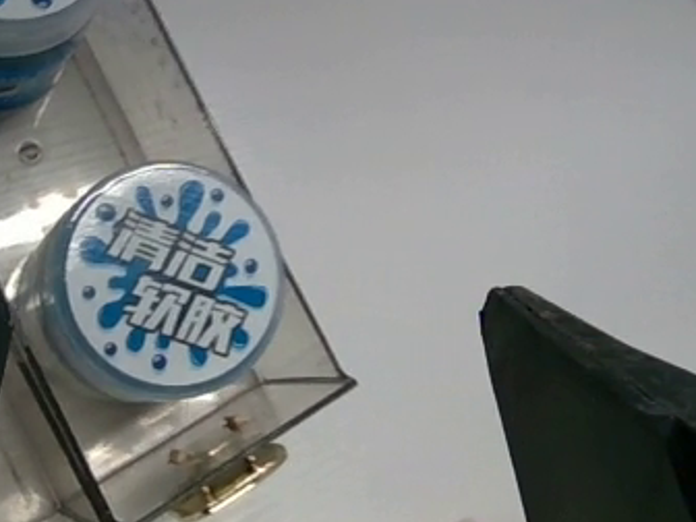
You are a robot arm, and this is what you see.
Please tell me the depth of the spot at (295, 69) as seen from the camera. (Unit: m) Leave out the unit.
0.322
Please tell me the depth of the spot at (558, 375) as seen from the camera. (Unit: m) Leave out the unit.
0.119
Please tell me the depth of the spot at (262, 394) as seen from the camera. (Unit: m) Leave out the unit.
0.248
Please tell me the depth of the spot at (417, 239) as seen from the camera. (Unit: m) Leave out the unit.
0.337
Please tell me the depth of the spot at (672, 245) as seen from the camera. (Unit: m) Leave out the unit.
0.410
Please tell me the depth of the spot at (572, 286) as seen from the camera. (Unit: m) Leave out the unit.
0.374
